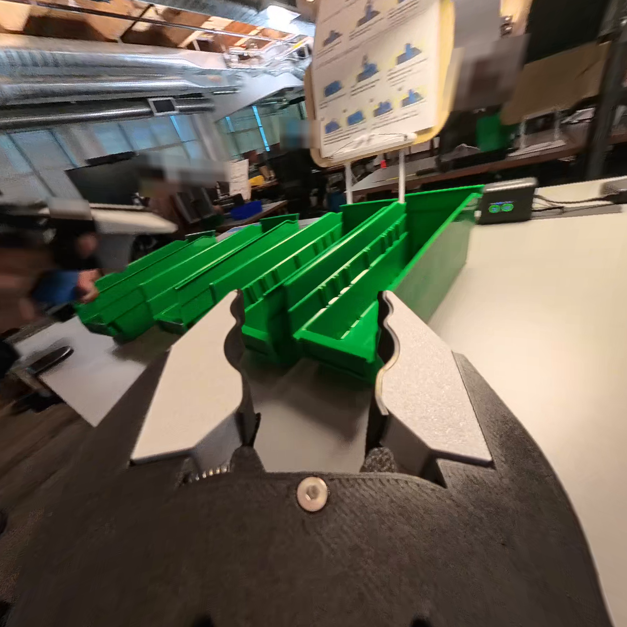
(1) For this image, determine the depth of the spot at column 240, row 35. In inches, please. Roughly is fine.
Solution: 184 inches
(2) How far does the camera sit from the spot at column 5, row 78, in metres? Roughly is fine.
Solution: 3.50 metres
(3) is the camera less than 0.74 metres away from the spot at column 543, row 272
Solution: yes
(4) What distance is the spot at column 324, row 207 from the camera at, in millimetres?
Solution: 4629 millimetres
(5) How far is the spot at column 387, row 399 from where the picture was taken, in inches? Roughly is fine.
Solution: 3 inches
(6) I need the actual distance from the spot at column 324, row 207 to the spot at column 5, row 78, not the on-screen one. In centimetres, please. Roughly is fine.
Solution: 462 centimetres
